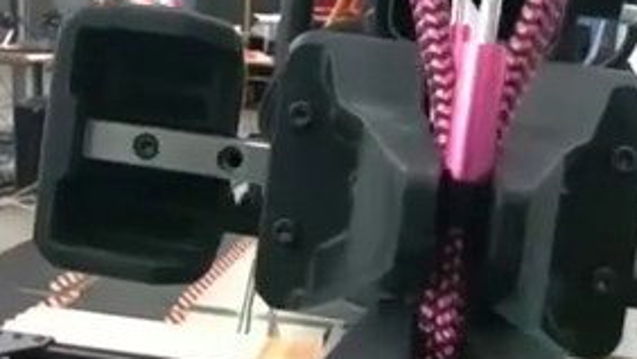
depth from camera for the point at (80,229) ~6.7 inches
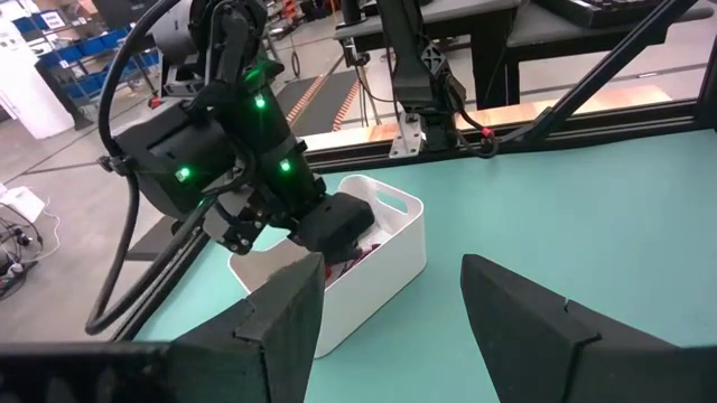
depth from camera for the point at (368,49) ~39.9 inches
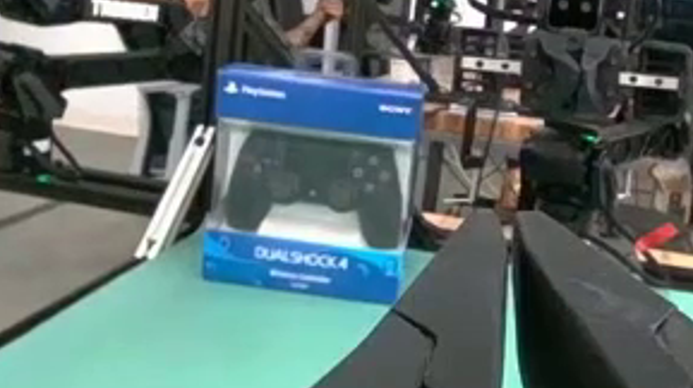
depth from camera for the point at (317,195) ~27.8 inches
